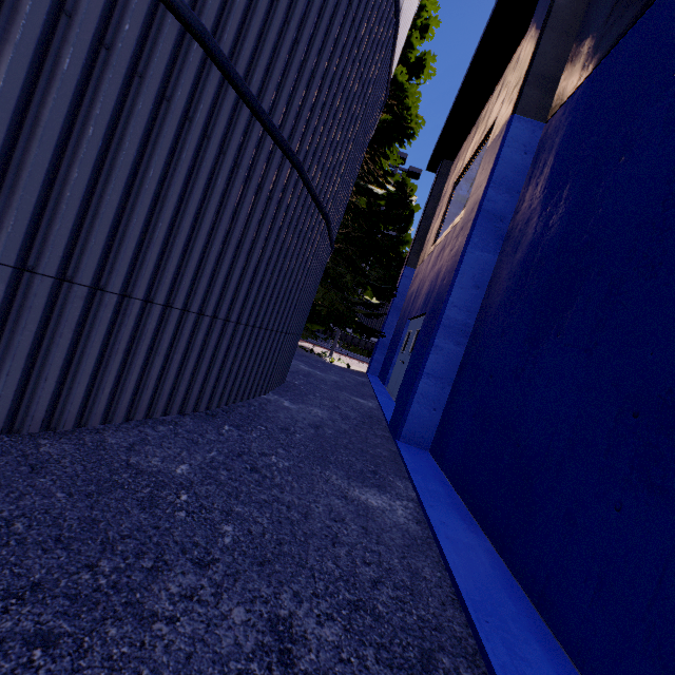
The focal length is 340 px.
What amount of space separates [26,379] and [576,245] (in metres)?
4.20

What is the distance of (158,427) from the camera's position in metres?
2.78

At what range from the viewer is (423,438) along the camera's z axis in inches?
193

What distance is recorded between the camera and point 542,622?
6.35 ft

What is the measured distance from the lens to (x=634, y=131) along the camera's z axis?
2713 mm

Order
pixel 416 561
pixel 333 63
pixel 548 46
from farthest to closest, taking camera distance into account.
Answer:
1. pixel 548 46
2. pixel 333 63
3. pixel 416 561

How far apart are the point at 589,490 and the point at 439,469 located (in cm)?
239

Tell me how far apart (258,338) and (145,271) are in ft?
6.08

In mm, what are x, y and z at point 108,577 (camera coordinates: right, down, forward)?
(-911, 953, 1340)

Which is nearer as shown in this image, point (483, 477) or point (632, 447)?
point (632, 447)

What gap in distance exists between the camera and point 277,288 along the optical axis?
420 cm

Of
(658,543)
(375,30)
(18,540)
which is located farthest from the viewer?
(375,30)

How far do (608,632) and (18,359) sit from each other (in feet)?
11.0

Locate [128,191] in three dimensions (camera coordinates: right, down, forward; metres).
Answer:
(-1.34, -0.93, 2.15)

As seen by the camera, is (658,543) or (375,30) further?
(375,30)

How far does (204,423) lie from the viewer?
3195 millimetres

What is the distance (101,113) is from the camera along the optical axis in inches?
75.9

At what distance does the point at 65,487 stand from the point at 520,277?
4.35 m

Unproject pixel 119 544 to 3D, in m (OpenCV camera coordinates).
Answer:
(-0.98, 0.93, 1.51)

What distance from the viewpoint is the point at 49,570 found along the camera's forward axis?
1.29 metres

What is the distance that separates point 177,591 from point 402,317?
12682 millimetres

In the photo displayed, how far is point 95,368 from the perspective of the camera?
7.61 feet
